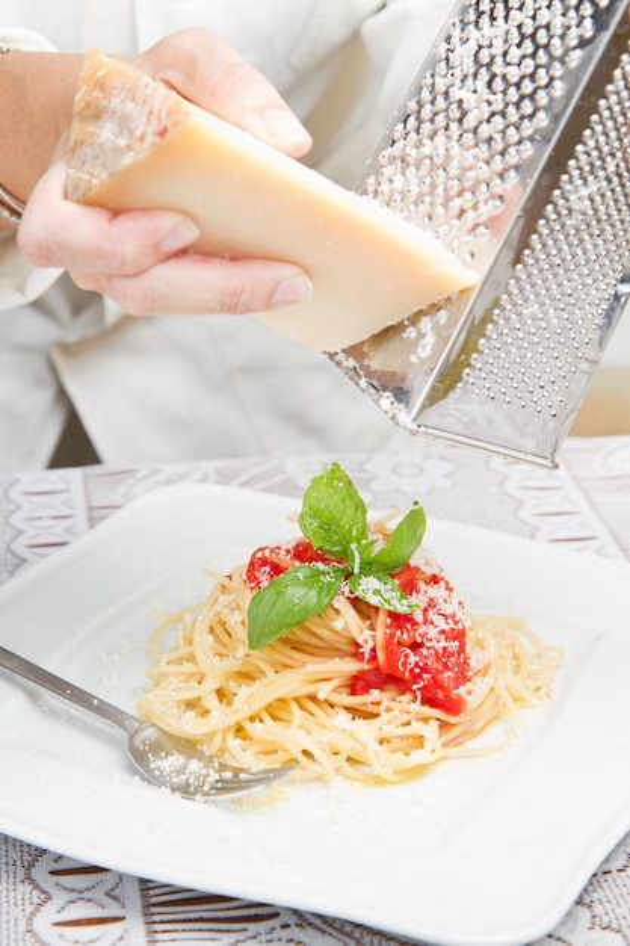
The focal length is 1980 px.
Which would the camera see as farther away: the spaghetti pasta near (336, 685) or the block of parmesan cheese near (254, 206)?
the spaghetti pasta
